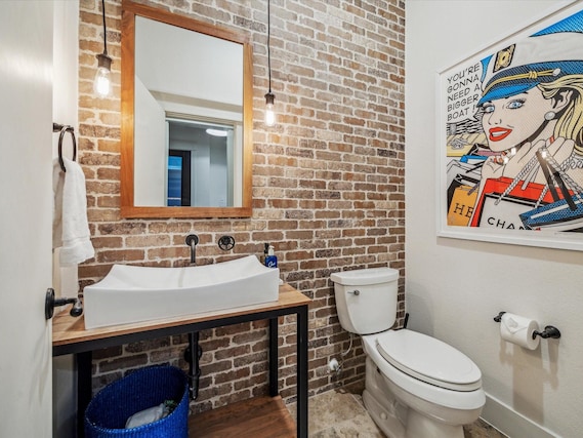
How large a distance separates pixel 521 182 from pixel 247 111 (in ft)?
5.12

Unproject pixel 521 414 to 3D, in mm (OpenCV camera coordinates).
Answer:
(1239, 1056, 1467)

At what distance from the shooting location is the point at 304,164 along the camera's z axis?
6.01 feet

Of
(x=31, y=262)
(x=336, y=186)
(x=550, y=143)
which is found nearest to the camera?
(x=31, y=262)

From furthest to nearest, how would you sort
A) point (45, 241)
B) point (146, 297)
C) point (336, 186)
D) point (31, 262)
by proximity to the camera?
1. point (336, 186)
2. point (146, 297)
3. point (45, 241)
4. point (31, 262)

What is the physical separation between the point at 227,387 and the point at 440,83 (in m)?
2.40

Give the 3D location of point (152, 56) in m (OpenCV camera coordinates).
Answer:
(-0.73, -0.85, 1.47)

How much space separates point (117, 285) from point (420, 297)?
77.4 inches

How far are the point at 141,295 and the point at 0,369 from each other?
0.57m

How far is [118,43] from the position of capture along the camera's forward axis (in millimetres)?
1401

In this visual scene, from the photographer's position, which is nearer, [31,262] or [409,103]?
[31,262]

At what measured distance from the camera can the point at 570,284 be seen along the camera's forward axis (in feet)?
4.23

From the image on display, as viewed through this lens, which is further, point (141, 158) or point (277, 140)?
point (277, 140)

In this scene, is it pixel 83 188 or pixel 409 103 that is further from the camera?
pixel 409 103

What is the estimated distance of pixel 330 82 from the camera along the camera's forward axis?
1.90 metres

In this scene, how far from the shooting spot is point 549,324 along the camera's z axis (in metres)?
1.35

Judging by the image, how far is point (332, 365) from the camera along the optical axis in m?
1.91

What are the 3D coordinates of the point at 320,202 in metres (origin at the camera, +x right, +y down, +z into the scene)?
(0.20, -0.11, 1.88)

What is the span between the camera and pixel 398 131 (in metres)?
2.18

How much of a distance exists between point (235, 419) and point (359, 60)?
2.44m

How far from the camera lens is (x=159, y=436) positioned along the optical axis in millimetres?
1119

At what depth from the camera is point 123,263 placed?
142 cm

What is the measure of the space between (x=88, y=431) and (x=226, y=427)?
0.65 meters
